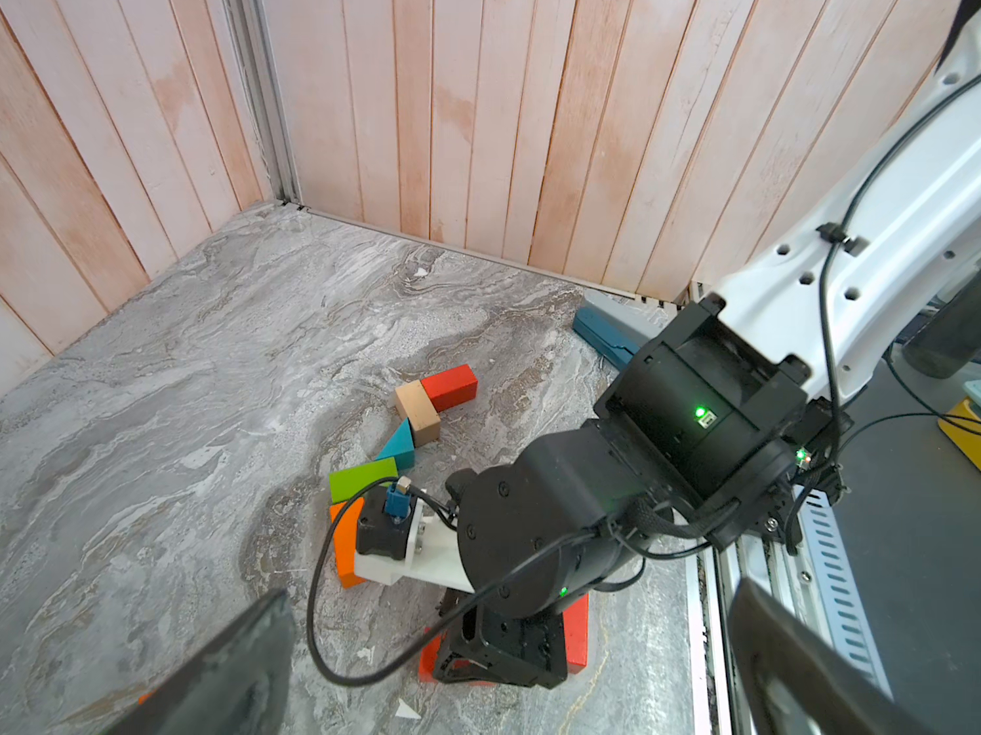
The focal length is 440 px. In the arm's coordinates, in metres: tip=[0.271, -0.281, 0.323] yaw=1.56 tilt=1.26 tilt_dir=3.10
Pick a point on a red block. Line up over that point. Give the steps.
Red block: pixel (450, 386)
Going straight down, the gripper lands: below the image
Error right in the image: about -0.042 m
Error up in the image: about 0.291 m
Image right, in the arm's axes = (cos(yaw), sin(yaw)) = (cos(1.56), sin(1.56)) = (0.011, 1.000)
Image up, in the arm's axes = (-sin(yaw), cos(yaw)) = (-1.000, 0.011)
Move = error right * image right + error up * image up = -0.042 * (0.011, 1.000) + 0.291 * (-1.000, 0.011) = (-0.291, -0.039) m
Goal = tip + move = (0.271, -0.281) + (-0.291, -0.039) = (-0.020, -0.320) m
Length of the move = sqrt((-0.291)^2 + (-0.039)^2) = 0.294 m
Lined up to begin with (within 0.02 m)? 0.294 >= 0.02, so no
